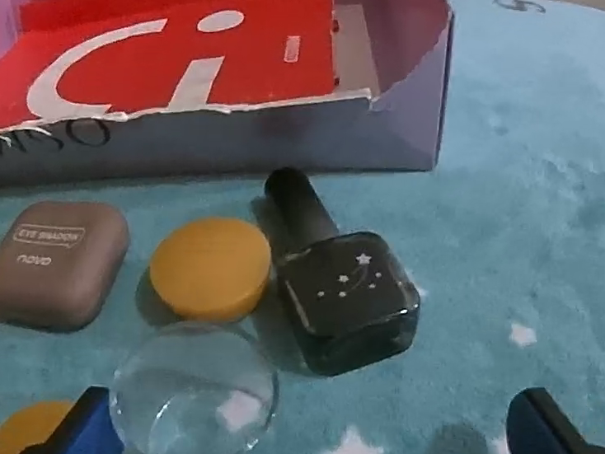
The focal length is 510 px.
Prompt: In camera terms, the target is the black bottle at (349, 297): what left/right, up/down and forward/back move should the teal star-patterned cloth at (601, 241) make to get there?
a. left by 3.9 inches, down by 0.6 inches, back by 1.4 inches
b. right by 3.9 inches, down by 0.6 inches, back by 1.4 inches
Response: a.

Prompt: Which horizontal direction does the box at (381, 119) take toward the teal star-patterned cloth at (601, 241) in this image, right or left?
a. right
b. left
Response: a.

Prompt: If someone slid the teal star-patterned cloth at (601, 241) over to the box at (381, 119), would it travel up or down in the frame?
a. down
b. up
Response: b.

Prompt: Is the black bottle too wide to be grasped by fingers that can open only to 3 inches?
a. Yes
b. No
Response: b.

